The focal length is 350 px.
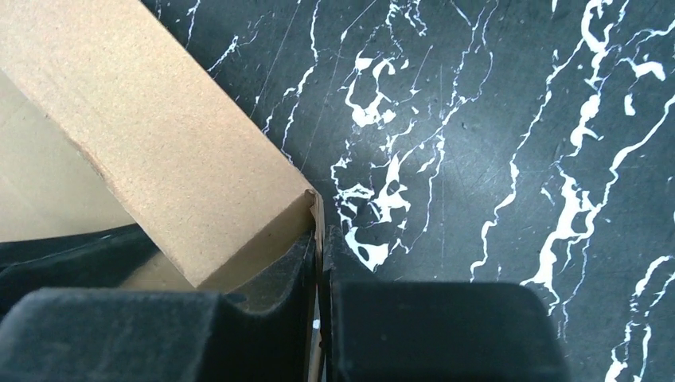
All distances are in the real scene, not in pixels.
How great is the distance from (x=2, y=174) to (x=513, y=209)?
0.304 metres

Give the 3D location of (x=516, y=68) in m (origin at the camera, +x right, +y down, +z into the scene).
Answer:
(0.099, -0.070, 0.190)

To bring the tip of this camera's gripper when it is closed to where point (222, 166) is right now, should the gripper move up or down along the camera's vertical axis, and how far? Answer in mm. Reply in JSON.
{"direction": "up", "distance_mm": 27}

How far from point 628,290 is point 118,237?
11.01 inches

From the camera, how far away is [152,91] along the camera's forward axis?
12.5cm

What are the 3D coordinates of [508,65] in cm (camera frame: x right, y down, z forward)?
(9.5, -7.2, 19.0)

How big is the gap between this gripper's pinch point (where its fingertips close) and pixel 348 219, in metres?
0.060

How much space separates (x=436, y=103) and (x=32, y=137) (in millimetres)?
241

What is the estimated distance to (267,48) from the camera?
8.06 inches

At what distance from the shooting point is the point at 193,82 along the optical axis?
127 millimetres

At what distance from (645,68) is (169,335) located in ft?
0.816

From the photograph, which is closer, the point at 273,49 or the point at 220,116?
the point at 220,116

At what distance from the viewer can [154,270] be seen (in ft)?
0.657

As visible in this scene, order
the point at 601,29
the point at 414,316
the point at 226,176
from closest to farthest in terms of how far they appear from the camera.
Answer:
1. the point at 414,316
2. the point at 226,176
3. the point at 601,29

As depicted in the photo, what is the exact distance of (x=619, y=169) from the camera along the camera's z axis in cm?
18.8

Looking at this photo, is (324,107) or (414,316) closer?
(414,316)

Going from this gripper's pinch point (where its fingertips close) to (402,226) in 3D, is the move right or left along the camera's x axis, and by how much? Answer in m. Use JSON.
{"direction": "right", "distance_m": 0.046}

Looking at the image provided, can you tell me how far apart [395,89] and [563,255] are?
135 mm

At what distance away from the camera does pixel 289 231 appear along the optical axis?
129 mm

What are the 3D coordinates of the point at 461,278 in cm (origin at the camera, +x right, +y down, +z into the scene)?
(7.2, 4.9, 20.2)

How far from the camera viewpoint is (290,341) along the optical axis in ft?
0.241

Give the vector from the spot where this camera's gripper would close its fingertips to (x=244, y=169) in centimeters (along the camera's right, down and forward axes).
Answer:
(-2.4, -2.6, -3.0)

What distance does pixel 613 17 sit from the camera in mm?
183

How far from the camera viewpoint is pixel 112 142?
117 mm

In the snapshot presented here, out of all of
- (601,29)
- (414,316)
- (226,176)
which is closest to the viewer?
(414,316)

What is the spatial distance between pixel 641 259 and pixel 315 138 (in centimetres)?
19.6

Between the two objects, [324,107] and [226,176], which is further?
[324,107]
